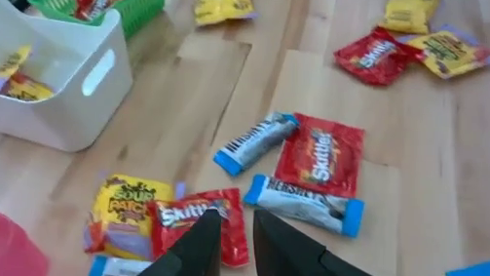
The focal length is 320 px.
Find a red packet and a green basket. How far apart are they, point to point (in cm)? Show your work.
Red packet: at (320, 153), depth ≈ 29.3 cm
Green basket: at (139, 5), depth ≈ 40.7 cm
Gap in the image plane ≈ 27.6 cm
Depth gap = 40.7 − 29.3 = 11.4 cm
Total distance = √(gap in the image plane² + depth gap²) = √(27.6² + 11.4²) = 29.9 cm
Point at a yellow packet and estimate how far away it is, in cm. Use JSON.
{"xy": [414, 3], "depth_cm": 38.4}
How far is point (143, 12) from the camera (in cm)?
41.9
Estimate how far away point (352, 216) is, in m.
0.252
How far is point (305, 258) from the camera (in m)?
0.070
